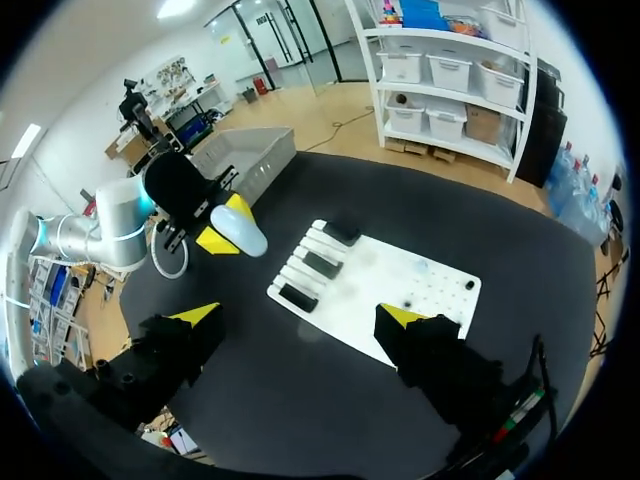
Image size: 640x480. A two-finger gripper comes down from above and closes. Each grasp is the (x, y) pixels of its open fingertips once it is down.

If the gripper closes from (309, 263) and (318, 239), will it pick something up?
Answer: No

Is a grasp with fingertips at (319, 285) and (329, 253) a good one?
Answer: Yes

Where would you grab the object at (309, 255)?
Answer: [[318, 282], [328, 255]]

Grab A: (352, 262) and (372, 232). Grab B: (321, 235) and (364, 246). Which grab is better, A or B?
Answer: B

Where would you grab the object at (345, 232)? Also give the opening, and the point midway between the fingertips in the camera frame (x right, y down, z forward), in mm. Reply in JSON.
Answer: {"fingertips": [[330, 251], [350, 223]], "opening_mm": 60, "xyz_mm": [53, 6, 334]}

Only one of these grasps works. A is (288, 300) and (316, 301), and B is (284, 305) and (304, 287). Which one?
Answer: B

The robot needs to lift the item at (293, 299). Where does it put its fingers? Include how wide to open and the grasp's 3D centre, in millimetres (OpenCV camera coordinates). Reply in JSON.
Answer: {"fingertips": [[293, 313], [309, 289]], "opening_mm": 43, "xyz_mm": [-8, 98, 293]}

